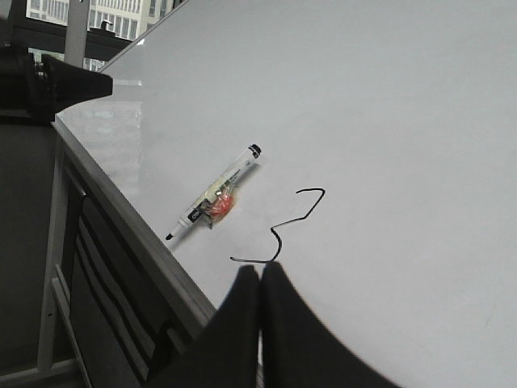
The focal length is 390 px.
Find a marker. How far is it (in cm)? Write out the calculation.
Location: (245, 161)
Opposite edges: (167, 239), (258, 147)
Size in pixels = sqrt((258 - 167)^2 + (239 - 147)^2) = 129 px
True size ≈ 13.7 cm
Distance = focal length * true size / size in pixels = 390 * 13.7 / 129 = 41.4 cm
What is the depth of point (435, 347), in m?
0.26
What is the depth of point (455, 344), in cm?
25.8
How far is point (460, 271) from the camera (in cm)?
28.2
